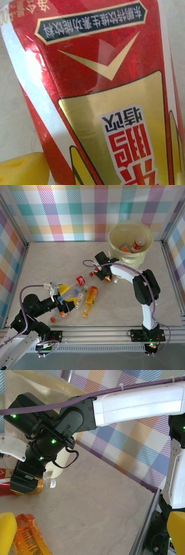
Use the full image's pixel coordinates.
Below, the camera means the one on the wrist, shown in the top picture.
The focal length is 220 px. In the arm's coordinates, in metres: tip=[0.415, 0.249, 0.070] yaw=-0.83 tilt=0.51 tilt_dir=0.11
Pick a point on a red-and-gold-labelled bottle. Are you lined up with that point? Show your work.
Red-and-gold-labelled bottle: at (114, 114)
Where the gripper would land: (126, 162)
Error right in the image: about -0.008 m
Error up in the image: about 0.025 m
Image right, in the arm's axes = (cos(yaw), sin(yaw)) = (cos(-0.83), sin(-0.83)) = (0.675, -0.738)
Image up, in the arm's axes = (-sin(yaw), cos(yaw)) = (0.738, 0.675)
Move = error right * image right + error up * image up = -0.008 * (0.675, -0.738) + 0.025 * (0.738, 0.675) = (0.013, 0.023) m
New position = tip + move = (0.415, 0.249) + (0.013, 0.023) = (0.428, 0.272) m
Distance to move = sqrt(0.013^2 + 0.023^2) = 0.026 m
Lined up (within 0.02 m)? 0.026 >= 0.02, so no
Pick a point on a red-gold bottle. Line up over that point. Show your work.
Red-gold bottle: at (109, 103)
Where the gripper would land: (126, 162)
Error right in the image: about -0.010 m
Error up in the image: about 0.029 m
Image right, in the arm's axes = (cos(yaw), sin(yaw)) = (cos(-0.83), sin(-0.83)) = (0.675, -0.738)
Image up, in the arm's axes = (-sin(yaw), cos(yaw)) = (0.738, 0.675)
Move = error right * image right + error up * image up = -0.010 * (0.675, -0.738) + 0.029 * (0.738, 0.675) = (0.015, 0.027) m
New position = tip + move = (0.415, 0.249) + (0.015, 0.027) = (0.430, 0.276) m
Distance to move = sqrt(0.015^2 + 0.027^2) = 0.031 m
Lined up before moving (within 0.02 m)? 0.031 >= 0.02, so no
